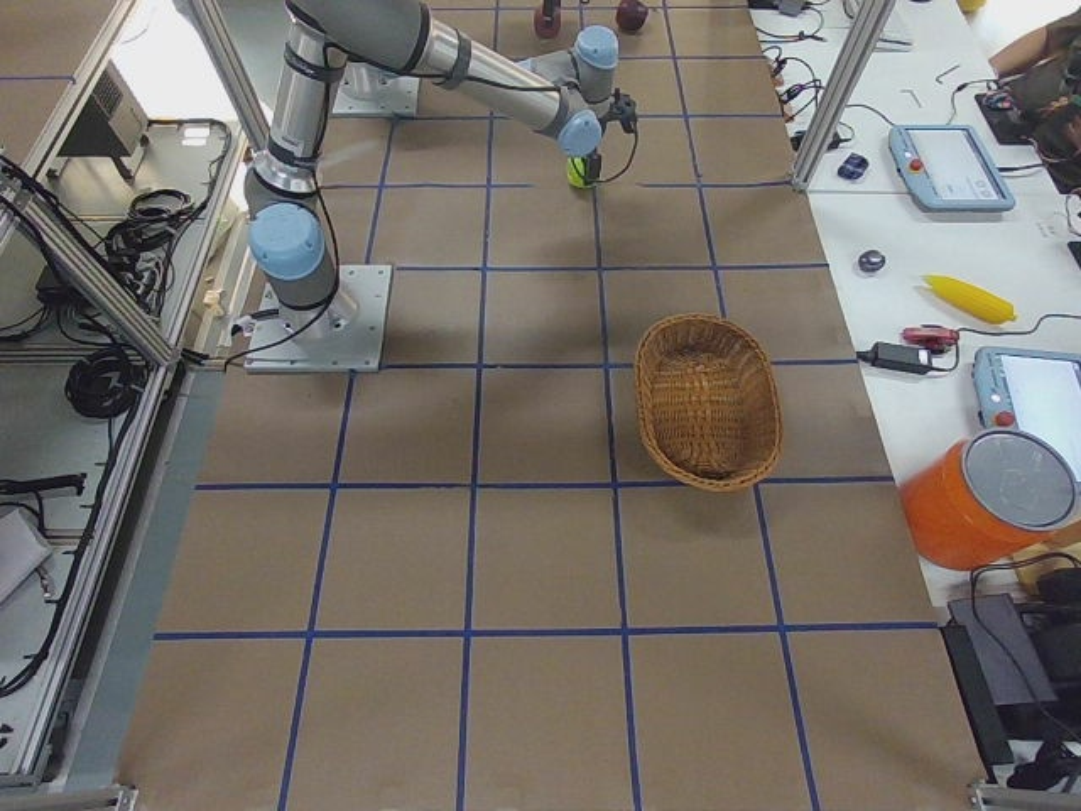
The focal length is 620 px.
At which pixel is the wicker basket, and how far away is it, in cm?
(718, 428), 109.4 cm
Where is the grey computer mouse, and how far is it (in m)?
(872, 259), 1.389 m
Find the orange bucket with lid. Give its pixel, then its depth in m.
(970, 499), 0.920 m
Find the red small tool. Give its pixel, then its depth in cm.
(924, 337), 128.2 cm
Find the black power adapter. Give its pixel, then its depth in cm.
(909, 359), 125.6 cm
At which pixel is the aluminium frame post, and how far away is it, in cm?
(801, 178), 137.7 cm
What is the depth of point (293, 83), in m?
0.957
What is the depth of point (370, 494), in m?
1.056
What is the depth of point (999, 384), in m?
1.194
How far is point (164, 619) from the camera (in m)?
0.955
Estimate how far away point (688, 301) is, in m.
1.256
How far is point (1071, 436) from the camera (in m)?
1.161
